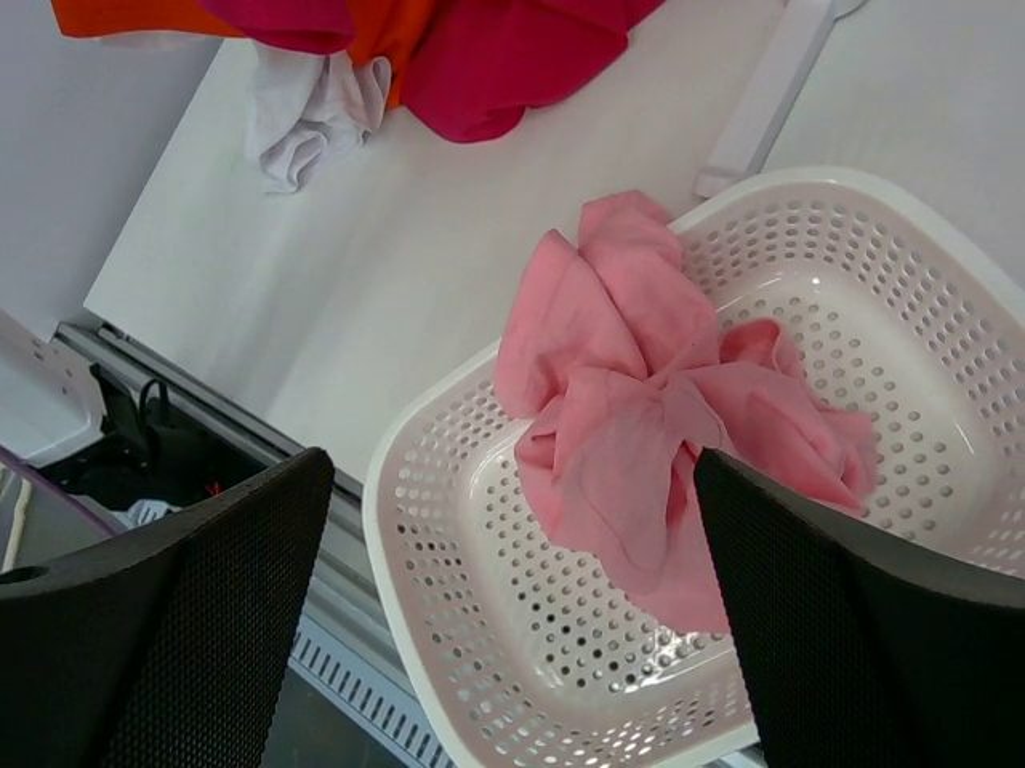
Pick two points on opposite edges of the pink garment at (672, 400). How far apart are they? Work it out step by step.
Actual size ≈ 17.5 cm
Edge pixels: (543, 527), (755, 320)
Size in the image = √((755 − 543)² + (527 − 320)²) = 296 px
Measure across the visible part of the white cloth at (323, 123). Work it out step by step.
Actual size ≈ 10.5 cm
Edge pixels: (249, 116), (372, 129)
Size in the image = √((372 − 249)² + (129 − 116)²) = 124 px
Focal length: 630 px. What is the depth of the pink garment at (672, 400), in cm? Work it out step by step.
Distance = focal length × actual size ÷ size in the image = 630 × 17.5 ÷ 296 = 37.2 cm
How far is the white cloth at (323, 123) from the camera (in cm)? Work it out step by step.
Distance = focal length × actual size ÷ size in the image = 630 × 10.5 ÷ 124 = 53.3 cm
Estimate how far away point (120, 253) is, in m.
0.699
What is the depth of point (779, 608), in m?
0.103
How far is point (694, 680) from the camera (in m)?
0.354
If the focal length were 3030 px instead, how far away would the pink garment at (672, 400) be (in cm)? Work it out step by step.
Distance = focal length × actual size ÷ size in the image = 3030 × 17.5 ÷ 296 = 179.1 cm
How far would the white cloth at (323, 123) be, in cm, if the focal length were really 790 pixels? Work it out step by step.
Distance = focal length × actual size ÷ size in the image = 790 × 10.5 ÷ 124 = 66.9 cm
